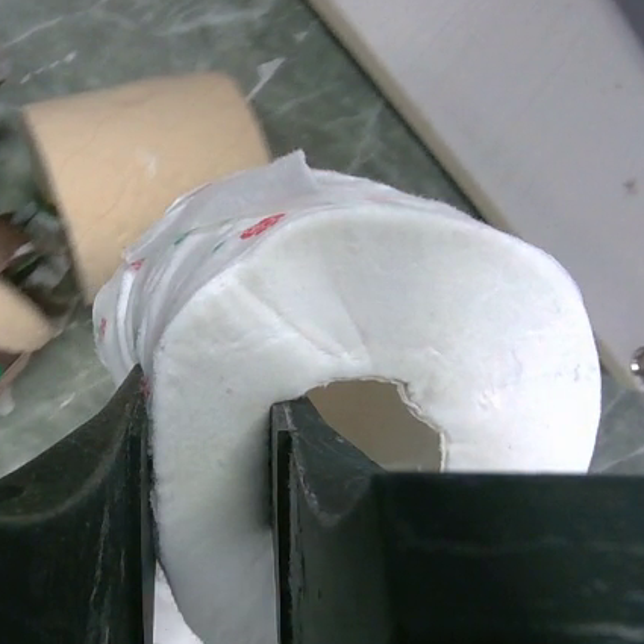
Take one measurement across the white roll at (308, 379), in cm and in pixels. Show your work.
True span: about 8.5 cm
Endpoints: (154, 474), (529, 245)
Span in pixels = sqrt((529 - 154)^2 + (474 - 245)^2) = 439 px
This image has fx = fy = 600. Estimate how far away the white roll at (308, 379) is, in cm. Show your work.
Depth = focal length * true span / span in pixels = 600 * 8.5 / 439 = 11.6 cm
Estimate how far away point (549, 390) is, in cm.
12.7
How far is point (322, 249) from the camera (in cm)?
10.9
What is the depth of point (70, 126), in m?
0.28
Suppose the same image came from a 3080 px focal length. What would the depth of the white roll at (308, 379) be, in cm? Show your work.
Depth = focal length * true span / span in pixels = 3080 * 8.5 / 439 = 59.6 cm
